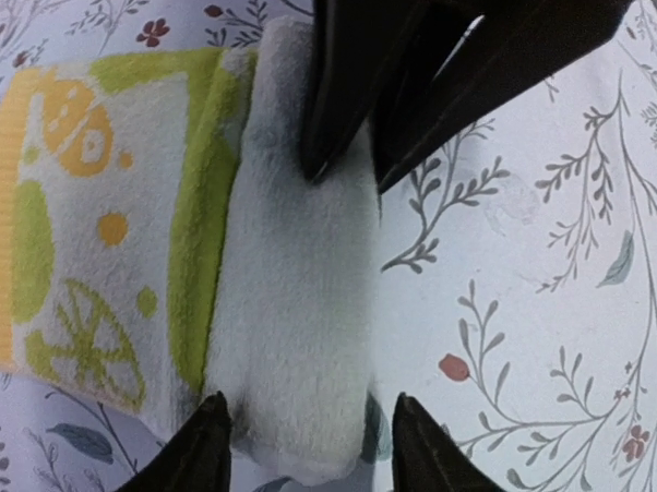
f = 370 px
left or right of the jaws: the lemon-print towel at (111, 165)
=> left
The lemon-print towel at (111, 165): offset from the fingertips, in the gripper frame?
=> 6.6 centimeters to the left; 5.7 centimeters up; 4.7 centimeters forward
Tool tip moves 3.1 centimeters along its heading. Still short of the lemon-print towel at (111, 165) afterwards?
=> Yes
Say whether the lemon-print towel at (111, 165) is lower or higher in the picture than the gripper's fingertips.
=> Higher
